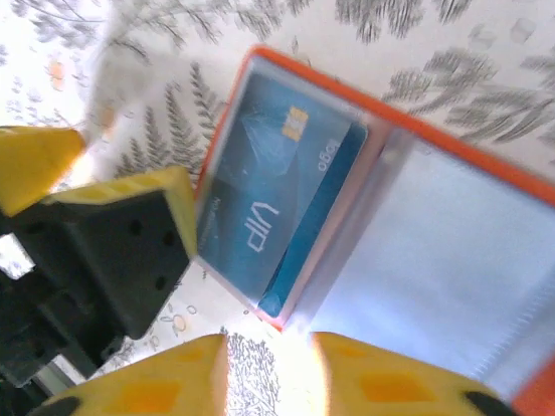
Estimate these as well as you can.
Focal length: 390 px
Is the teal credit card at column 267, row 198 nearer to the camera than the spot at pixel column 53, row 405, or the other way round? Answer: spot at pixel column 53, row 405
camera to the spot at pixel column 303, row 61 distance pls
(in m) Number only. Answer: 0.152
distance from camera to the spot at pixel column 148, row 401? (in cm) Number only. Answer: 7.3
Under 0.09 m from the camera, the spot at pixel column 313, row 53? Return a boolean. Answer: False
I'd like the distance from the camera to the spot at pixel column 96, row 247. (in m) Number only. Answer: 0.123
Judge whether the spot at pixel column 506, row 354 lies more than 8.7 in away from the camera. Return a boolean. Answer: False
